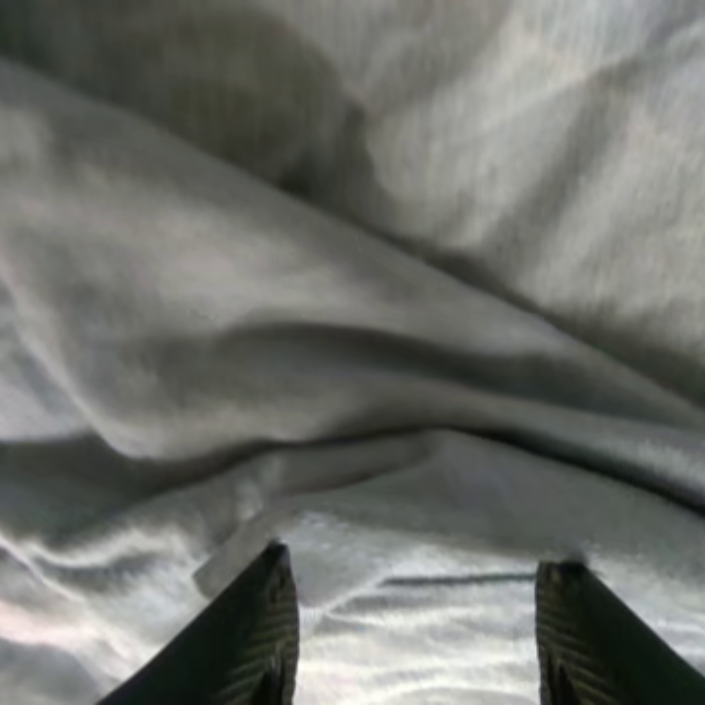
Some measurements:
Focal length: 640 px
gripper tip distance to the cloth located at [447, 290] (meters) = 0.043
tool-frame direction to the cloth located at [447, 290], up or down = up
